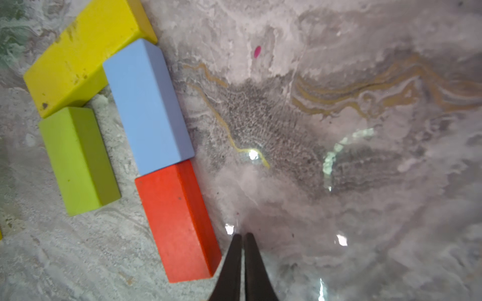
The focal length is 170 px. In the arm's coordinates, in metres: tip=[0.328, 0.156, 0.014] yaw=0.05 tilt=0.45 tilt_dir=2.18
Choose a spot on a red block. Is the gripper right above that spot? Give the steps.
Red block: at (177, 219)
Spot straight below the gripper: (243, 240)
Offset right in the image: about -0.033 m
Offset up in the image: about 0.016 m
Image right, in the arm's axes = (cos(yaw), sin(yaw)) = (cos(0.05), sin(0.05)) = (0.999, 0.050)
Image up, in the arm's axes = (-sin(yaw), cos(yaw)) = (-0.050, 0.999)
Move = offset right * image right + offset up * image up = -0.033 * (0.999, 0.050) + 0.016 * (-0.050, 0.999) = (-0.034, 0.014) m
Target = tip + move = (0.328, 0.156) + (-0.034, 0.014) = (0.294, 0.170) m
Length of the move = sqrt((-0.034)^2 + 0.014^2) = 0.037 m
Lined up (within 0.02 m)? 0.037 >= 0.02, so no
